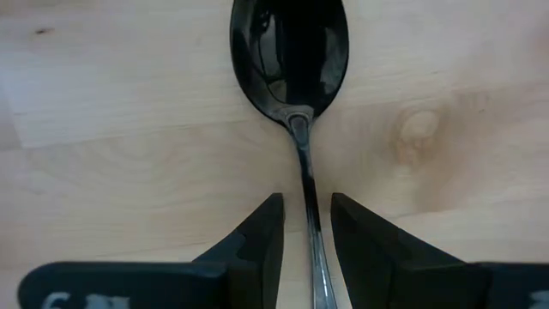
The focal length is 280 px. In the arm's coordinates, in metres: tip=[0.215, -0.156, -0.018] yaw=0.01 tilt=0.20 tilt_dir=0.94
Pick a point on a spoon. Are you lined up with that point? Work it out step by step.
Spoon: at (288, 33)
Spot straight below the gripper: (300, 202)
Error right in the picture: about -0.005 m
Error up in the picture: about 0.065 m
Picture right, in the arm's axes = (cos(yaw), sin(yaw)) = (cos(0.01), sin(0.01)) = (1.000, 0.010)
Picture up, in the arm's axes = (-sin(yaw), cos(yaw)) = (-0.010, 1.000)
Move = error right * picture right + error up * picture up = -0.005 * (1.000, 0.010) + 0.065 * (-0.010, 1.000) = (-0.006, 0.065) m
New position = tip + move = (0.215, -0.156) + (-0.006, 0.065) = (0.209, -0.091) m
Length of the move = sqrt((-0.006)^2 + 0.065^2) = 0.065 m
Lined up (within 0.02 m)? 0.065 >= 0.02, so no
